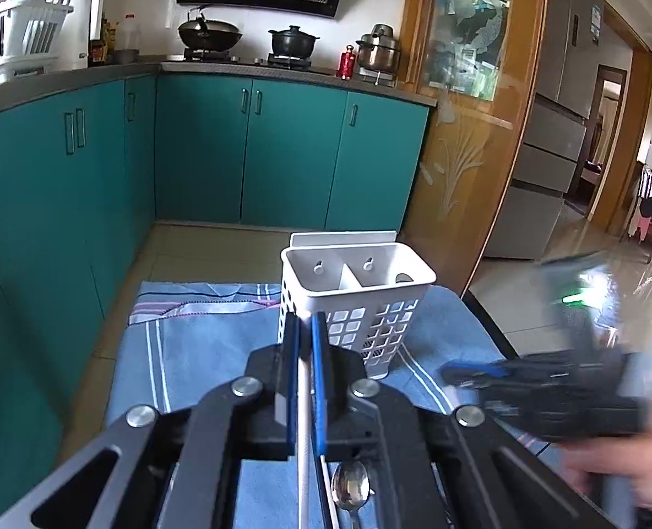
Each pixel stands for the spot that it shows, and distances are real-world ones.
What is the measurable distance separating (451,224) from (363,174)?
495 mm

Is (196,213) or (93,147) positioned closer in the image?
(93,147)

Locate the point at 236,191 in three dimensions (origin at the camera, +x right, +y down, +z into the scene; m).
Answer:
(-0.419, -0.340, 1.525)

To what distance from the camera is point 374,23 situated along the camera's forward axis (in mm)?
1619

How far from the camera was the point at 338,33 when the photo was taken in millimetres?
1626

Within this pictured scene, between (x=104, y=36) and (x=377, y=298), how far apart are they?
66.78 inches

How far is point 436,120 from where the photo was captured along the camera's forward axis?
148.4cm

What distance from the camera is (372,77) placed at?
1723mm

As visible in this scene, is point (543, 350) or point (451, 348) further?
point (543, 350)

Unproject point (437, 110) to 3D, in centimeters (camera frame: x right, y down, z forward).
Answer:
(55.6, -73.6, 146.9)

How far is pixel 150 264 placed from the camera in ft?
4.124

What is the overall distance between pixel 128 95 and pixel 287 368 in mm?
1187

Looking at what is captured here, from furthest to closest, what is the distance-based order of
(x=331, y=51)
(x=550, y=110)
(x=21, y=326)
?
(x=331, y=51) → (x=550, y=110) → (x=21, y=326)

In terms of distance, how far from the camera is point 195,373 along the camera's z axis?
1.184 feet

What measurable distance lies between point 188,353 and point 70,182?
1.914ft

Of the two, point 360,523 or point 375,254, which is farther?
point 375,254

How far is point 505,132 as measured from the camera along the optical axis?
103.5 centimetres

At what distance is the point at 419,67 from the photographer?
1.624 meters

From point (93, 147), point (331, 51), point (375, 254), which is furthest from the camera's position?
point (331, 51)

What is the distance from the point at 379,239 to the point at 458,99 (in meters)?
1.286

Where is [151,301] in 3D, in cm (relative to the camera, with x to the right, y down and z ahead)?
(-24.7, 5.7, 43.7)

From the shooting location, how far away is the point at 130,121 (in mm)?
962

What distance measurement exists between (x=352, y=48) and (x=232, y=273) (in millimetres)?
1408
